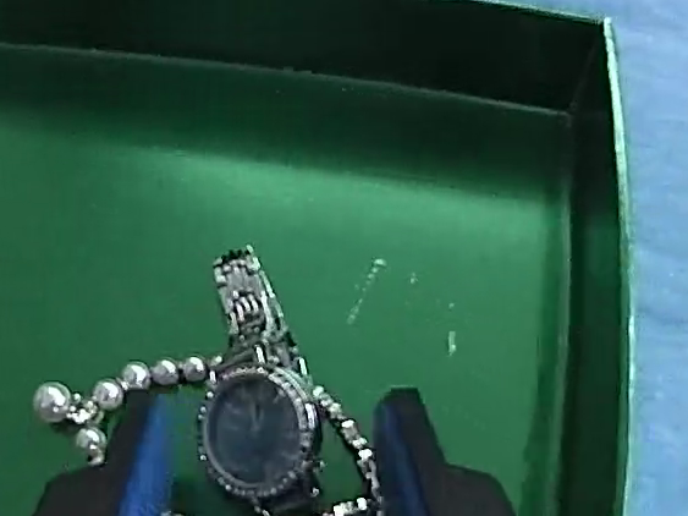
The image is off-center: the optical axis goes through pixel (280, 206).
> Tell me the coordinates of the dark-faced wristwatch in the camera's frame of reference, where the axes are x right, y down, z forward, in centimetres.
[-0.2, 3.8, 12.7]
